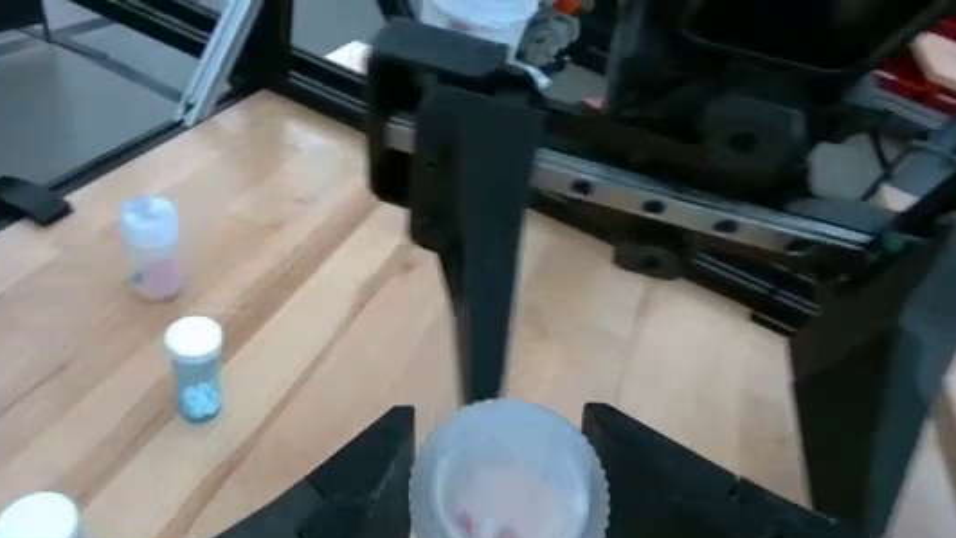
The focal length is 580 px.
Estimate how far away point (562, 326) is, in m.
0.45
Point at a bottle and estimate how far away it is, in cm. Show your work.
Position in the image: (146, 213)
Opposite edges: (148, 196), (155, 299)
Apparent span = √((155 − 148)² + (299 − 196)²) = 103 px
Real span ≈ 6.4 cm
Distance from the camera = focal length × real span / apparent span = 580 × 6.4 / 103 = 36.0 cm
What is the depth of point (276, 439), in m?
0.33
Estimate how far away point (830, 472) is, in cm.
13.5
